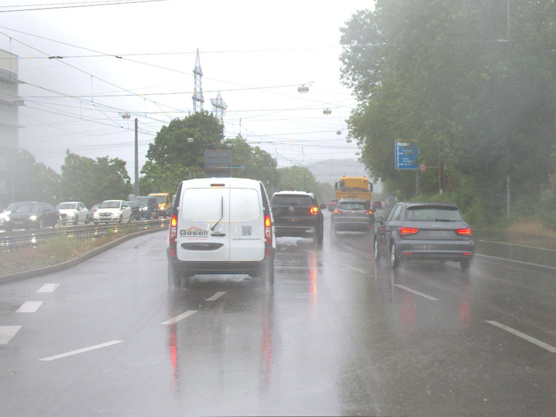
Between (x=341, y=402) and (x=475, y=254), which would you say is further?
(x=475, y=254)

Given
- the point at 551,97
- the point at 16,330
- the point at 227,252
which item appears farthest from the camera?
the point at 551,97

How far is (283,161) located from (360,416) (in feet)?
34.0

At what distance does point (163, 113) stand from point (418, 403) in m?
10.3

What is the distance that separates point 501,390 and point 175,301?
379 inches

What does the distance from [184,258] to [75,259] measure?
608 centimetres

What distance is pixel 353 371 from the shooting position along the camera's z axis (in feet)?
33.9

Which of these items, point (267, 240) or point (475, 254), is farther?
point (475, 254)

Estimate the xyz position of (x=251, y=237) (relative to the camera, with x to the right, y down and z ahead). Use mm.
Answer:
(-416, 447, 18529)

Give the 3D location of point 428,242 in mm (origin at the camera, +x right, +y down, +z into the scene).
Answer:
(2983, 666, 23553)

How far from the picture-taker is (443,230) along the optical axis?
76.9 ft

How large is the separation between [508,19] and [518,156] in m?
8.94

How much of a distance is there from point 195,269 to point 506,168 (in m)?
32.1

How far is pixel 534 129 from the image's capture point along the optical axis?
43.4 m

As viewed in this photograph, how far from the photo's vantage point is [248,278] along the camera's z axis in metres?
18.6

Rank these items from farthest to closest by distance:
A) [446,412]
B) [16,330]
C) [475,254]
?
[475,254], [16,330], [446,412]

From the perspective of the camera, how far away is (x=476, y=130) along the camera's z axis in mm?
49512

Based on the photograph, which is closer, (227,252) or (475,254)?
(227,252)

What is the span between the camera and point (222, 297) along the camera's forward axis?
18.4 metres

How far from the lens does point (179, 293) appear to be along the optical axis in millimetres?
18195

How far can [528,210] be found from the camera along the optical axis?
43913 millimetres

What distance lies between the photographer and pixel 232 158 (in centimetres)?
1853

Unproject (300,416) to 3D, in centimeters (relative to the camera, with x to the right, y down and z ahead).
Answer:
(16, 145, 833)
